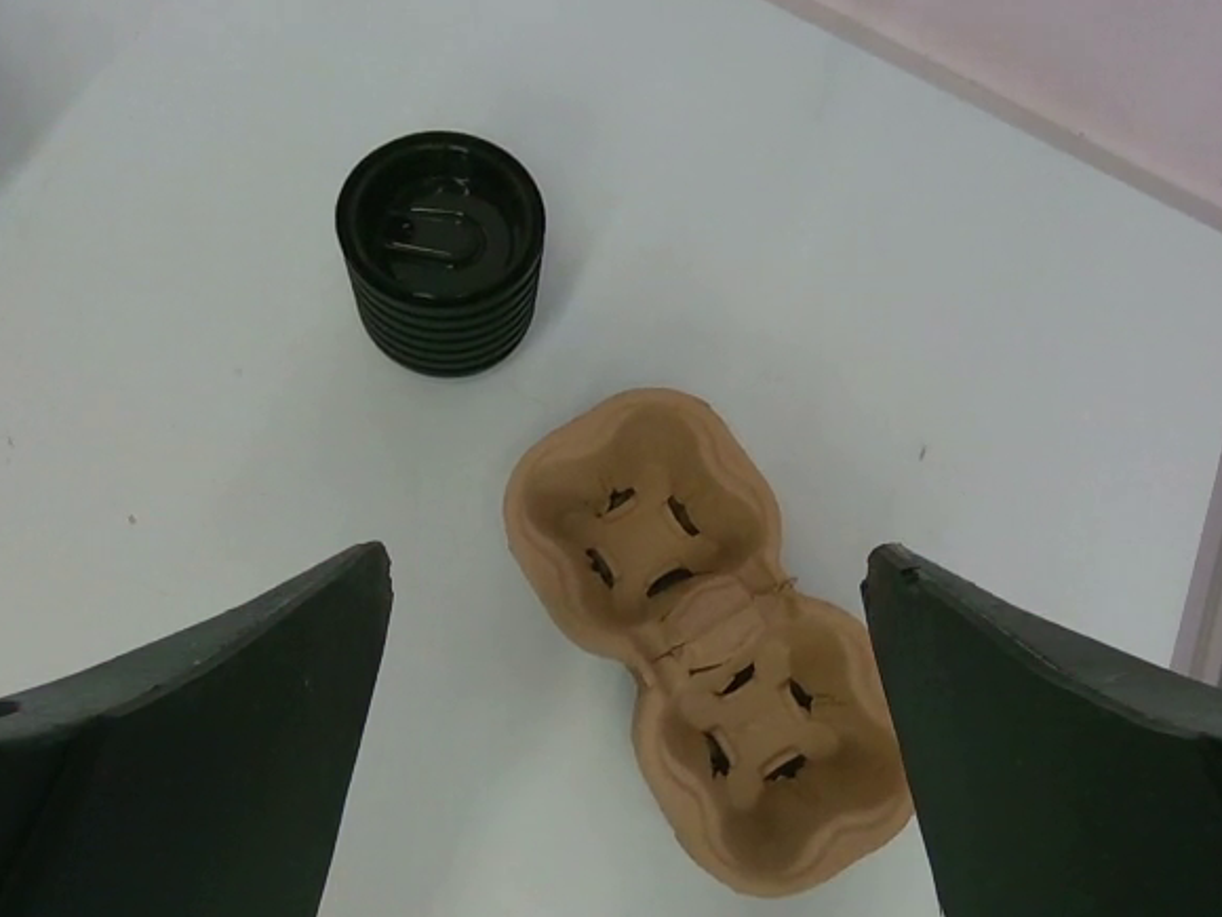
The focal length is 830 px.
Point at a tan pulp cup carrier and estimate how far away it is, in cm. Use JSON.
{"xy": [643, 519], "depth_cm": 38.6}
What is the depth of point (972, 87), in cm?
53.0
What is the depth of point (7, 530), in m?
0.382
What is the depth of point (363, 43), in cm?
47.4
